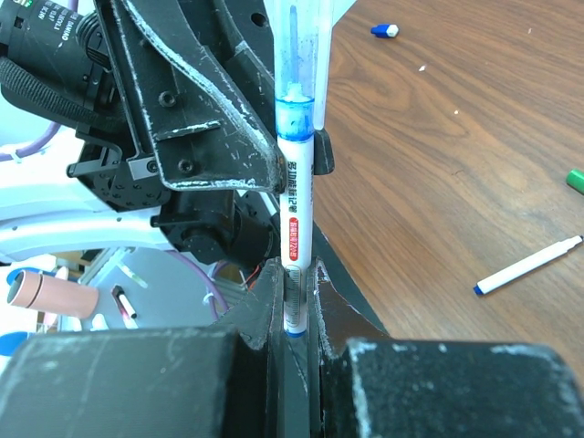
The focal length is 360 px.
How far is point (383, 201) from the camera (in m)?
0.388
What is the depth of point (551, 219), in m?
0.282
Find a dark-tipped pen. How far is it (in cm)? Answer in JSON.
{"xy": [527, 265], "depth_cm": 27.5}
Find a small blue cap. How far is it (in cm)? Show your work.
Position in the image: (384, 30)
Endpoints: (370, 31), (398, 31)
Size in the image = 398 − 370 = 28 px
True size ≈ 3.9 cm
Distance from the camera = focal length × true size ÷ size in the image = 360 × 3.9 ÷ 28 = 50.1 cm
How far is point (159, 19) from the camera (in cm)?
13.0
